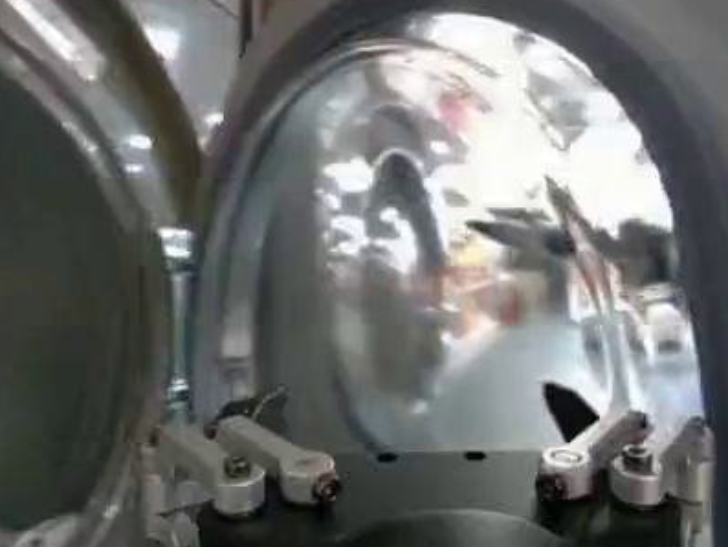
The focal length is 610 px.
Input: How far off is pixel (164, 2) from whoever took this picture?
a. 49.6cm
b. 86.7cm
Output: a
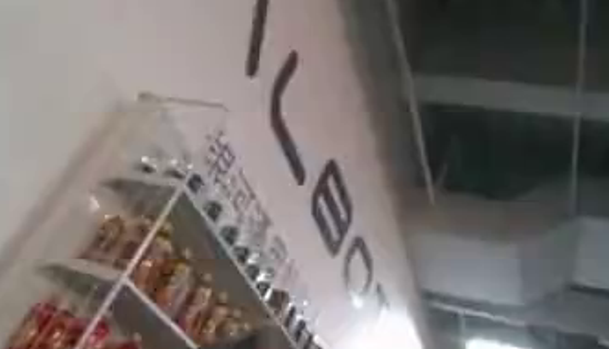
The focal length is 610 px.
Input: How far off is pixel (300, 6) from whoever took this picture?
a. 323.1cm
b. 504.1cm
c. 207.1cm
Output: a
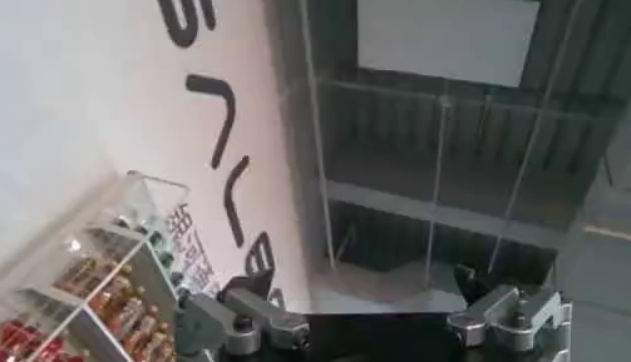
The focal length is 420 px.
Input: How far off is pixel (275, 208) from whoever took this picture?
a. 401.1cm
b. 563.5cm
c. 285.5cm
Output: a
